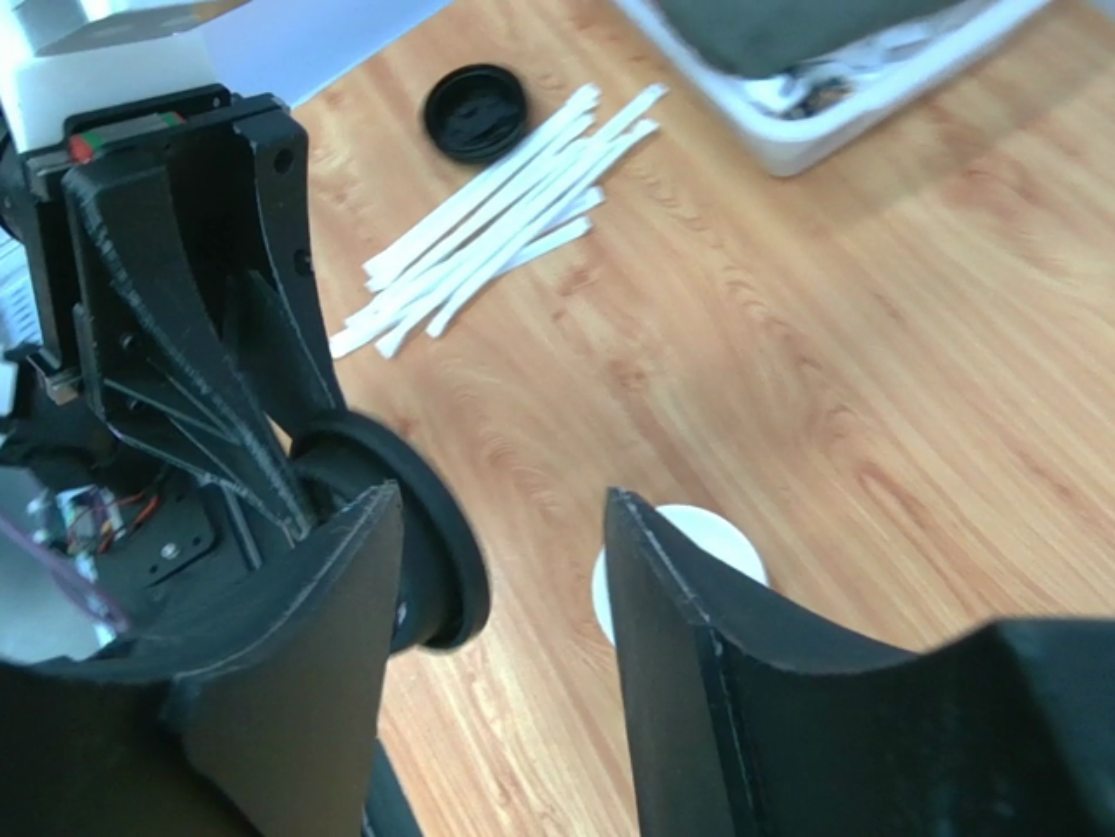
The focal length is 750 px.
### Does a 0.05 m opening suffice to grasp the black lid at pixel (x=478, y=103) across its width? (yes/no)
no

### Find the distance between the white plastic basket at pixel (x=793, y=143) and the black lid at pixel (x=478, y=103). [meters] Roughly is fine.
0.28 m or so.

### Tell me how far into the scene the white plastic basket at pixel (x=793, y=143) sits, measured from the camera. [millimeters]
It's about 453 mm away.

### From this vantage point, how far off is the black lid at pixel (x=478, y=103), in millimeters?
Approximately 631 mm.

